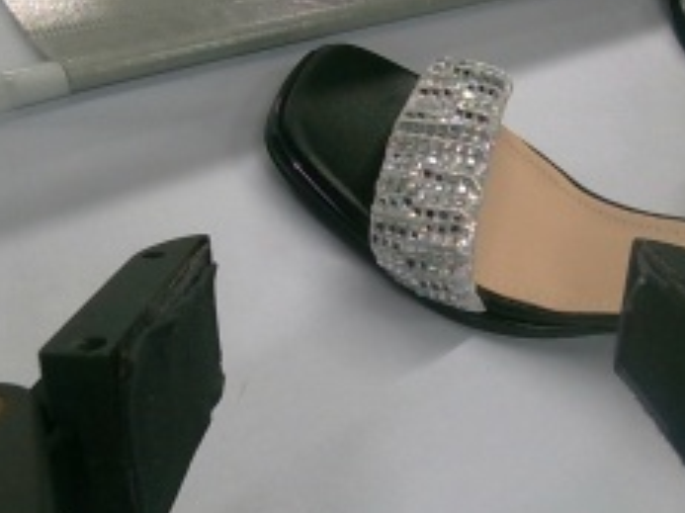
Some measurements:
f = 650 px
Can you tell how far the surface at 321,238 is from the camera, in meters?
approximately 0.214 meters
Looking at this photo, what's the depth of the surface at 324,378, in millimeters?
approximately 185 millimeters
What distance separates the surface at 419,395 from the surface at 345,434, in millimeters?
approximately 26 millimeters
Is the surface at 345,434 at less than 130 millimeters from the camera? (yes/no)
no
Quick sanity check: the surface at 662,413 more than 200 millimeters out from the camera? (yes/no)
no
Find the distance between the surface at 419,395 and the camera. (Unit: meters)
approximately 0.188 meters
